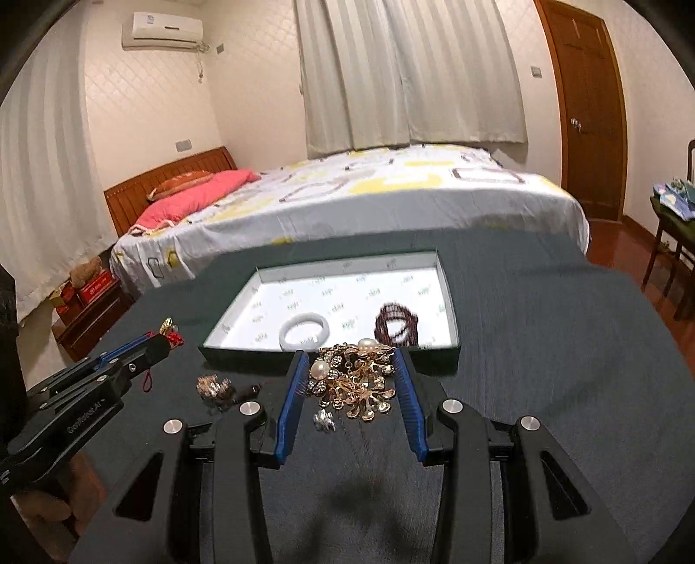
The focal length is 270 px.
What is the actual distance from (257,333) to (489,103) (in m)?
1.990

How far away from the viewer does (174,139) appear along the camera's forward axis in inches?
58.68

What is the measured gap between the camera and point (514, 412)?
19.4cm

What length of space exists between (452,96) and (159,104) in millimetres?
2161

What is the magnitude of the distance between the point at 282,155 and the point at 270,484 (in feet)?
7.512

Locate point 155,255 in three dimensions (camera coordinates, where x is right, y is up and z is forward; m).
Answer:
(-0.860, 0.154, 0.925)

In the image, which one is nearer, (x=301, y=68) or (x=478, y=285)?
(x=478, y=285)

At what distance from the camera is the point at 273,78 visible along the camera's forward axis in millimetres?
1583

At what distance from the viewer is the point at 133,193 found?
1.185 metres

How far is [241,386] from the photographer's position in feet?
0.946

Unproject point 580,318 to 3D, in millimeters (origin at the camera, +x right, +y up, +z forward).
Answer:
(303, -37, 255)

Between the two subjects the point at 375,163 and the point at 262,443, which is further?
the point at 375,163

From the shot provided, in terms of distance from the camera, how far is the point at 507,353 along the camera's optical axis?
25.2 cm

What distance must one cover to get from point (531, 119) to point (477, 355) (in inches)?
82.32

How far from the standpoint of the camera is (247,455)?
0.174 feet

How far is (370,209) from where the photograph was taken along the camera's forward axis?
0.633 meters

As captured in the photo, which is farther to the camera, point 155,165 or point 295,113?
point 295,113
